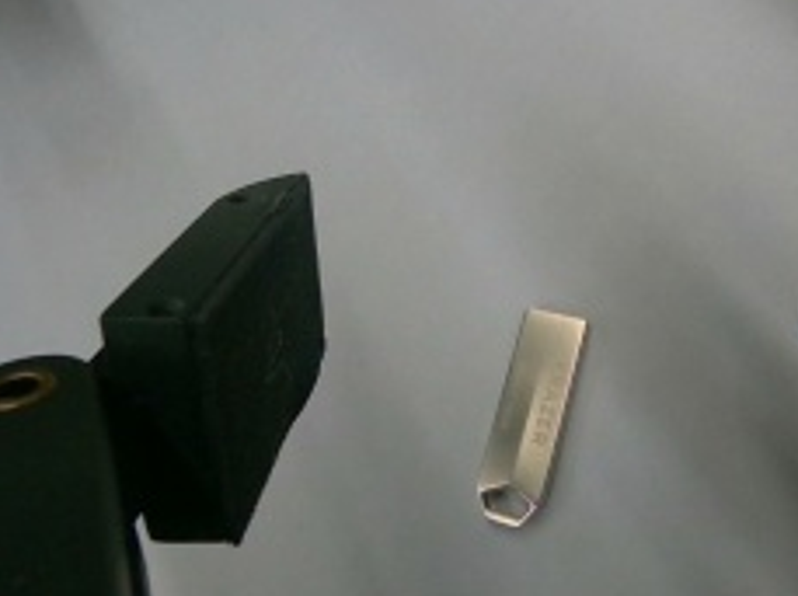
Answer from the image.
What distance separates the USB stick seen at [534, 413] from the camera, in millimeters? 138 millimeters
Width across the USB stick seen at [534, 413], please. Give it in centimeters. 1.2 centimeters
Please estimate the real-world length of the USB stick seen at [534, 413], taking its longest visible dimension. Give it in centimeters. 3.8 centimeters
